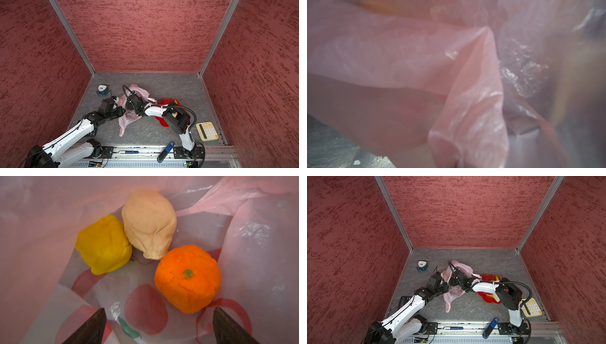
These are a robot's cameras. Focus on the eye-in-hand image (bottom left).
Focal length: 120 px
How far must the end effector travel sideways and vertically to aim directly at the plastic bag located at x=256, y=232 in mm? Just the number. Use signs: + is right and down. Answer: (138, -31)
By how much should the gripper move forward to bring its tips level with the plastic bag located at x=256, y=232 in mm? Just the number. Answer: 93
